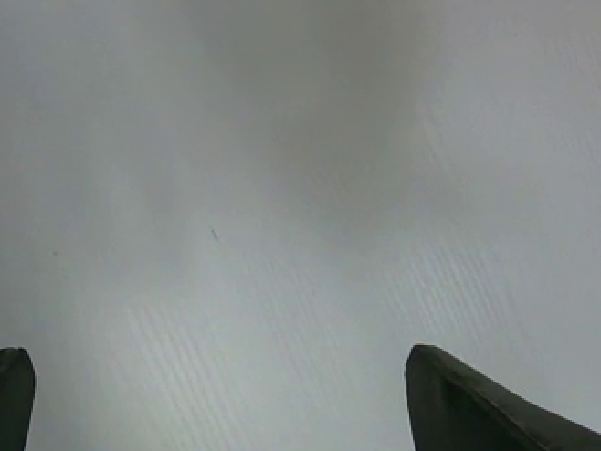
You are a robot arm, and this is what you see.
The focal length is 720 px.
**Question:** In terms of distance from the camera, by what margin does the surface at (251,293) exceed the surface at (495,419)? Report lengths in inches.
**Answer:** 11.6 inches

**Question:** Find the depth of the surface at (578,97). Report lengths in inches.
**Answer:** 17.8 inches

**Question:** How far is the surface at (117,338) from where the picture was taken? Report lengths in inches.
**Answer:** 14.8 inches

